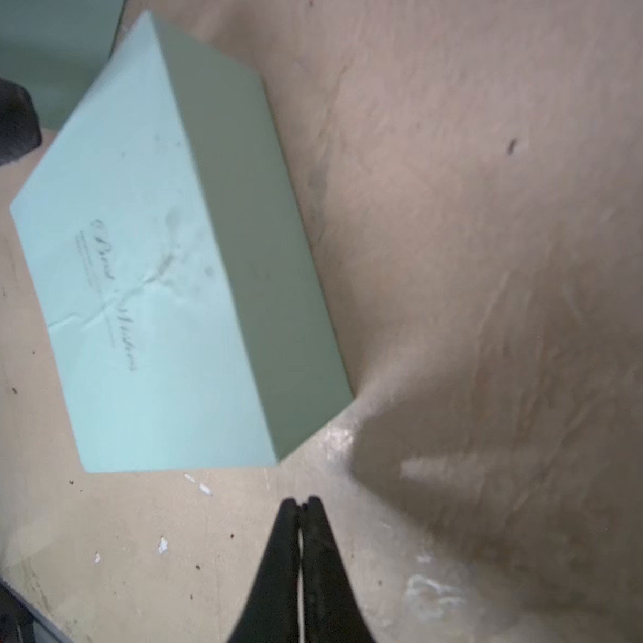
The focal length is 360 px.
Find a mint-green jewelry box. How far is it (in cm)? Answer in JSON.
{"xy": [154, 279], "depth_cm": 9.5}
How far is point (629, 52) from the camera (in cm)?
6.2
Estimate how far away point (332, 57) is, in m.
0.091
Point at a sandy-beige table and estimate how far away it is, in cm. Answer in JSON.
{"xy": [542, 250], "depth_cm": 7.3}
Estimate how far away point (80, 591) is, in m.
0.241
